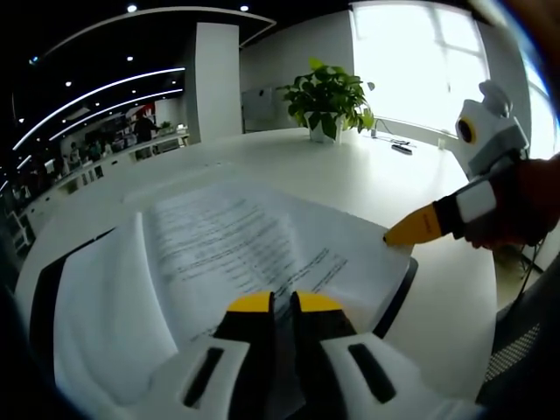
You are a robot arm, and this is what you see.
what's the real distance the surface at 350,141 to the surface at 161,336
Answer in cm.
The distance is about 90.2 centimetres.
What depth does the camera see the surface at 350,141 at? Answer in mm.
779 millimetres or so.
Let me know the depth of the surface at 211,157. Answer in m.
0.539 metres from the camera.
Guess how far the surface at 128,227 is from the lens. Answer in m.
0.192 metres.
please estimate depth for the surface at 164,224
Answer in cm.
19.3 centimetres from the camera.
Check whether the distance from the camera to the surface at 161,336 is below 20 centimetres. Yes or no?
Yes.
